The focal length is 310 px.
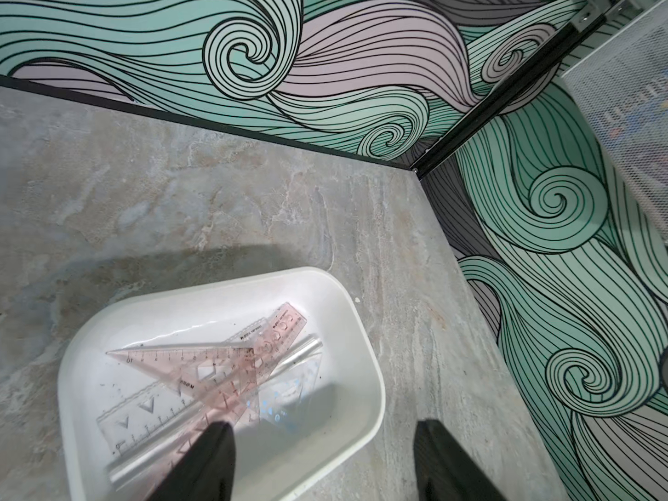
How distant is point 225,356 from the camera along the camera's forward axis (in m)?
0.29

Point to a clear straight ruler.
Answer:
(142, 414)

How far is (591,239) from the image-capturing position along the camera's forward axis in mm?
546

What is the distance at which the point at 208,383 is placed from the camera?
0.28 meters

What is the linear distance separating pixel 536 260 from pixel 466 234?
0.14 m

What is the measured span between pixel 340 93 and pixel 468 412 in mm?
501

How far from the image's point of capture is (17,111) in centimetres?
28.6

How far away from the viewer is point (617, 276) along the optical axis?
0.52 metres

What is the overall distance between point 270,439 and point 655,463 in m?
0.63

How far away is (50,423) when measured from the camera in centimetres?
20.6

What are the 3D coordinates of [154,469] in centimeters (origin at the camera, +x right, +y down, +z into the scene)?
(-13.7, 15.7, 22.7)

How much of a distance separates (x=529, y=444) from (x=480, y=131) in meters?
0.56

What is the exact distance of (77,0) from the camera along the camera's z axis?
0.947 ft

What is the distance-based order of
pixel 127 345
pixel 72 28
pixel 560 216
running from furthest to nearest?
1. pixel 560 216
2. pixel 72 28
3. pixel 127 345

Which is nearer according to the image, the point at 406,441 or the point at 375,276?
the point at 406,441

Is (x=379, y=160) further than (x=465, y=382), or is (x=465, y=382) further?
(x=379, y=160)

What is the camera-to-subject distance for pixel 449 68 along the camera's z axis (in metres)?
0.55

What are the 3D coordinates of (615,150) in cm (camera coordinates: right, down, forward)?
(39.3, -13.0, 45.0)

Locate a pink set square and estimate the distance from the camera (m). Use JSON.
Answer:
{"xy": [194, 361], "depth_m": 0.276}

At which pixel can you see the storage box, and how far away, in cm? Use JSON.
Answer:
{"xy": [194, 295], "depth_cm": 24.6}
